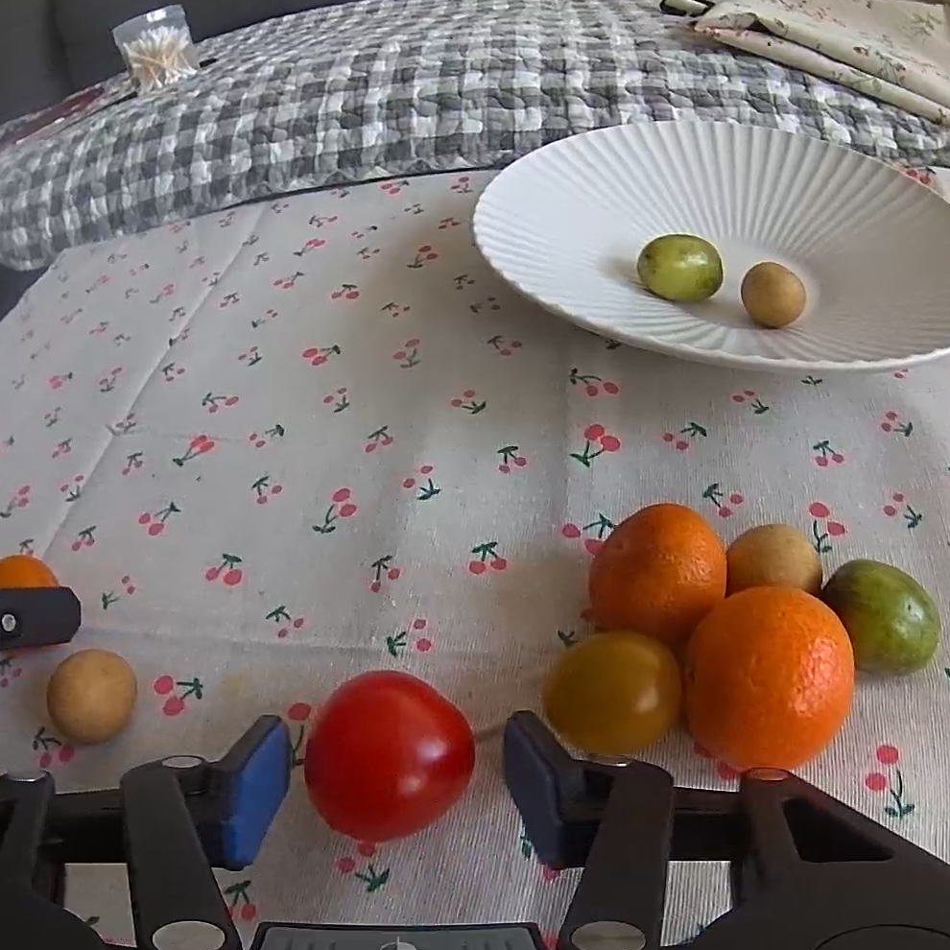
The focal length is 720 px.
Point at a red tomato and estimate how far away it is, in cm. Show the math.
Position in the image: (389, 753)
Edge pixels: (324, 821), (443, 696)
Size in the image = √((443 - 324)² + (821 - 696)²) = 173 px
True size ≈ 3.2 cm
Distance = focal length × true size / size in the image = 720 × 3.2 / 173 = 13.3 cm
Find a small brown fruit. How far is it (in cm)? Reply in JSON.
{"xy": [772, 296], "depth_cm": 22.2}
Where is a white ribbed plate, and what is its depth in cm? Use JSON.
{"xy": [591, 181], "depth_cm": 28.5}
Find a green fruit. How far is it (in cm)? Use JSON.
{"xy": [679, 267], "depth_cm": 23.6}
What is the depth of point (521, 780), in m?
0.11
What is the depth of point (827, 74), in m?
0.30
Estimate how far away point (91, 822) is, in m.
0.08
